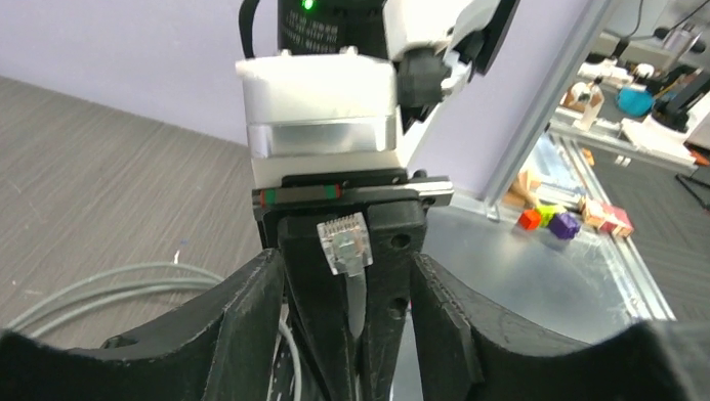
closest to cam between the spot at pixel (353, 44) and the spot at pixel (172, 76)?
the spot at pixel (353, 44)
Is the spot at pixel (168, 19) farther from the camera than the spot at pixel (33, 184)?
yes
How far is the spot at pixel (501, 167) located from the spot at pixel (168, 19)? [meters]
around 0.601 meters
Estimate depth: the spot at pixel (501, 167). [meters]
around 0.784 meters
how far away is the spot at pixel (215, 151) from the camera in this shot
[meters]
around 0.739 meters
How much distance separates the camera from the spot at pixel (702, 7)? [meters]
around 0.755 meters
